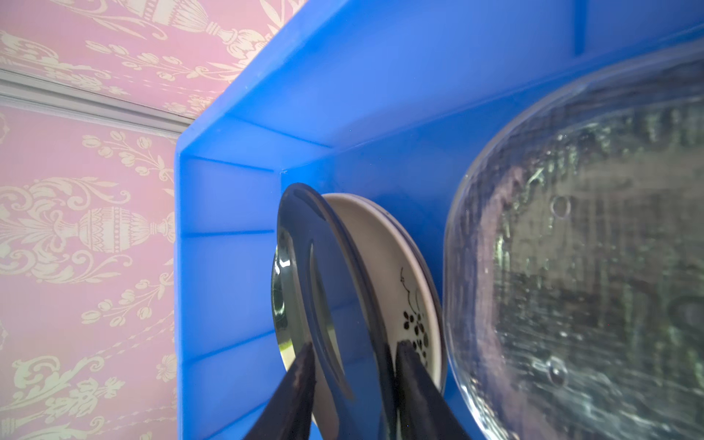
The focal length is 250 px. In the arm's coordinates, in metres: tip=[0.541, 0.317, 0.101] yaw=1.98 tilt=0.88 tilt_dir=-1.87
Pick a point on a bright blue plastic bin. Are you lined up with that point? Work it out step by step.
Bright blue plastic bin: at (367, 106)
Spot straight below the gripper: (416, 322)
Gap right in the picture ≈ -0.017 m
Gap up in the picture ≈ 0.109 m
Picture right, in the arm's axes = (cos(yaw), sin(yaw)) = (cos(1.98), sin(1.98)) = (-0.398, 0.917)
Picture up, in the arm's axes = (-sin(yaw), cos(yaw)) = (-0.917, -0.398)
Move = gap right × picture right + gap up × picture up = -0.017 × (-0.398, 0.917) + 0.109 × (-0.917, -0.398) = (-0.093, -0.059) m
New position = tip + move = (0.541, 0.317) + (-0.093, -0.059) = (0.448, 0.258) m
Length of the move = √((-0.093)² + (-0.059)²) = 0.110 m
Lined up (within 0.02 m)? 0.110 ≥ 0.02, so no
